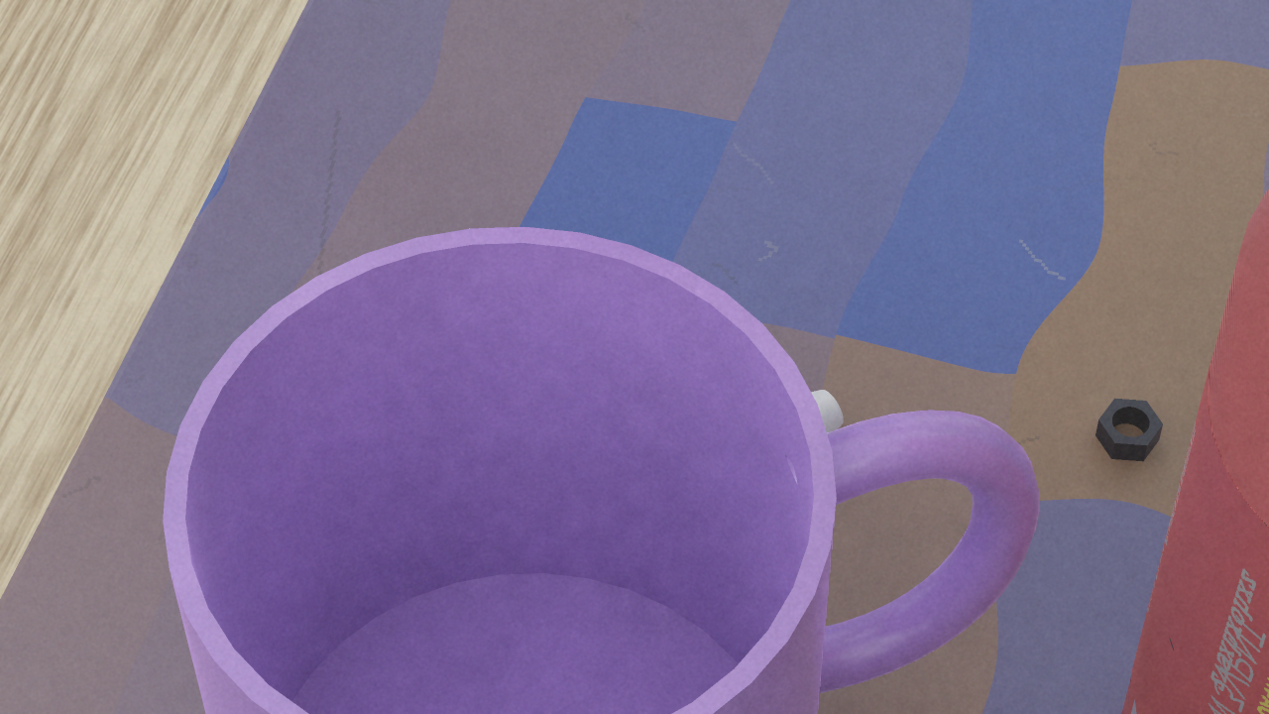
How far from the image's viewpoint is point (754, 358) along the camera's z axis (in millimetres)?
399

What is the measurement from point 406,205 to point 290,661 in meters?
0.109

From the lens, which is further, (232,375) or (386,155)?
(386,155)

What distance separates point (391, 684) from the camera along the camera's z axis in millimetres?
465

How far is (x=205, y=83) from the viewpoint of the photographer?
152.8cm

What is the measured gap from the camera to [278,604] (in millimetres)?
442

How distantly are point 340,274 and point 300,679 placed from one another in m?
0.087

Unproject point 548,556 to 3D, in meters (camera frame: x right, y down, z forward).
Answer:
(-0.014, 0.033, 0.474)

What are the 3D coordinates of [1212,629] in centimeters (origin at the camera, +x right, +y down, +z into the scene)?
(7.6, 3.6, 37.4)

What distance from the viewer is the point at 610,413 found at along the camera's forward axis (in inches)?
17.21

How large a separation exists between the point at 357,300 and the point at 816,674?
0.084 meters

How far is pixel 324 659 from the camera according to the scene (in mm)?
468

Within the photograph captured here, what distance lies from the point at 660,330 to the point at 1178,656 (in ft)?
0.286

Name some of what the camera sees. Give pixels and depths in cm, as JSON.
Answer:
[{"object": "nut", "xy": [1132, 416], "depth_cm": 49.9}]

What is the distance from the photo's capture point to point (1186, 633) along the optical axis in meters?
0.383

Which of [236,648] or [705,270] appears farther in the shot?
[705,270]

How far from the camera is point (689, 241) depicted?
526 mm

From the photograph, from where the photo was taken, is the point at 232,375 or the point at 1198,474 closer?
the point at 1198,474
